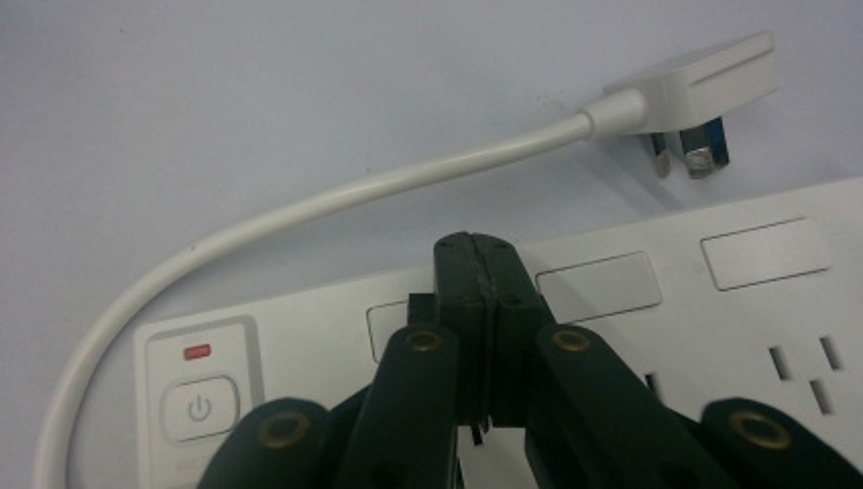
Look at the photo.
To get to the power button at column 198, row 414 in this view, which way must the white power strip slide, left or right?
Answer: left
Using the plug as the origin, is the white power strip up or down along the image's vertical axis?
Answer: down
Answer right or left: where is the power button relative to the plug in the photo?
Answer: left
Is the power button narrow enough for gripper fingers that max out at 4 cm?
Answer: yes
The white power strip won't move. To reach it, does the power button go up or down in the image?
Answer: up
